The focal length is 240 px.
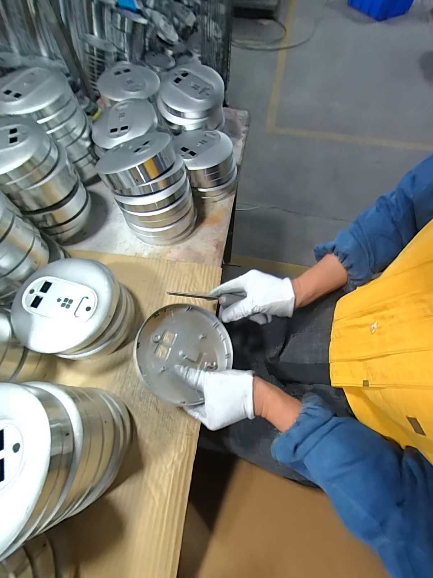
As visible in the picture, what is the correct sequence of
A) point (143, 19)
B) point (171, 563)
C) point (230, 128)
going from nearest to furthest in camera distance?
point (171, 563) < point (230, 128) < point (143, 19)

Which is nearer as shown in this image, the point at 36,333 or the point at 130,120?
the point at 36,333

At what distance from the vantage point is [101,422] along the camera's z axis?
292mm

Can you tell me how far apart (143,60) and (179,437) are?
1.461 metres

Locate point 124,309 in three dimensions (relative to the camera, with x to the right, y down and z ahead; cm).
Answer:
(-13.9, 3.1, 36.1)

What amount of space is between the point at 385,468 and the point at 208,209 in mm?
488

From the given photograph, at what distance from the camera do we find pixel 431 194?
26.3 cm

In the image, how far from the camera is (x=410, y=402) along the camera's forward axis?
0.652 ft

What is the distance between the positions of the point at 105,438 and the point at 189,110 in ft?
1.937

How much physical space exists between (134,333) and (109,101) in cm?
50.0

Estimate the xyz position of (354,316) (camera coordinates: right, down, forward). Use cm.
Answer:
(15.7, 3.1, 27.2)

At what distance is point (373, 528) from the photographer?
235mm

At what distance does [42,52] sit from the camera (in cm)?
108.9

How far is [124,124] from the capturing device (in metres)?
0.466

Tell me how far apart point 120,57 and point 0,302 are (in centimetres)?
122.5

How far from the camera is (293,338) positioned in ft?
1.360

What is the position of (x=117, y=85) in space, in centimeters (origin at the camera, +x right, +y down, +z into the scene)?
(-21.3, -43.6, 51.5)

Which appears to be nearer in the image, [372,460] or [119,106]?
[372,460]

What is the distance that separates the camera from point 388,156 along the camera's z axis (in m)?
1.583

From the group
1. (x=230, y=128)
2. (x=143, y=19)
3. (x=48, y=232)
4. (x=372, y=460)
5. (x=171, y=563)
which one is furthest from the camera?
(x=143, y=19)

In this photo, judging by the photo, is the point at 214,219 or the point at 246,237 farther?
the point at 246,237

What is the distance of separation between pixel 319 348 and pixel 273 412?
124 millimetres

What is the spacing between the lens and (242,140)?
2.007 feet
